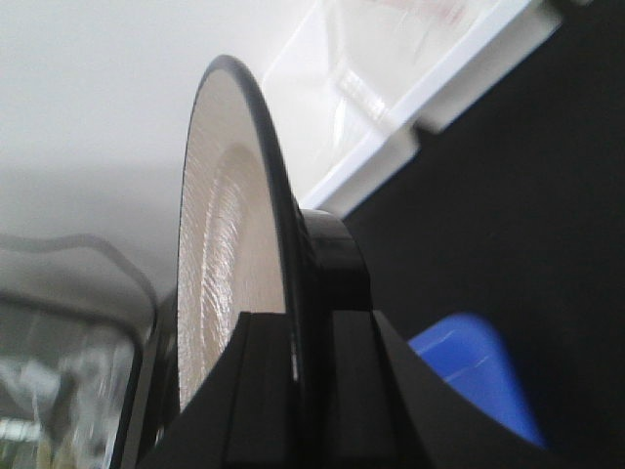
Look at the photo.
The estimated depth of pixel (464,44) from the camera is 15.6 in.
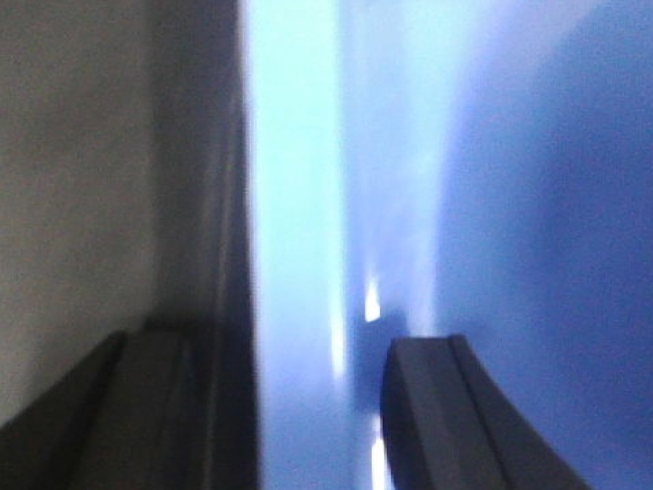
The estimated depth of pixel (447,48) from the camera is 4.8 in.
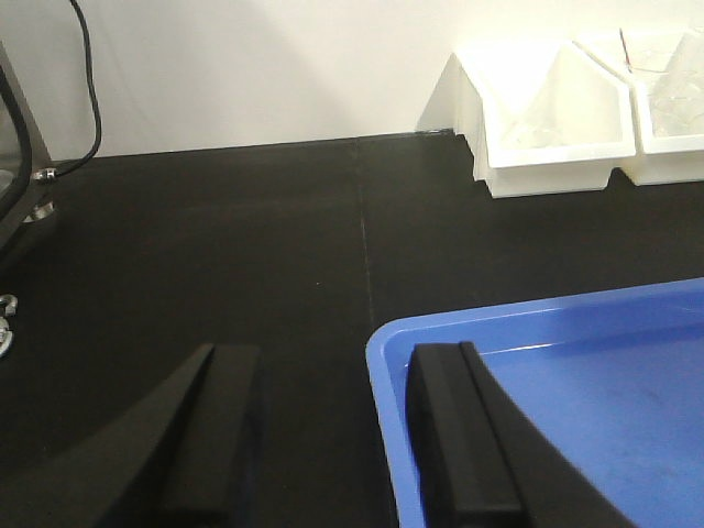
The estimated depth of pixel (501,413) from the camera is 3.3 in.
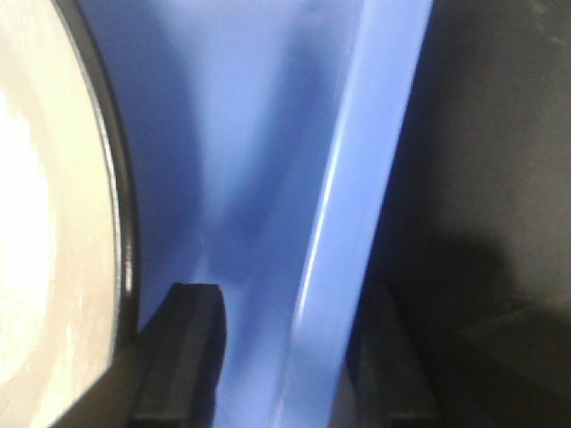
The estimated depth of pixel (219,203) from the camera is 5.2 in.
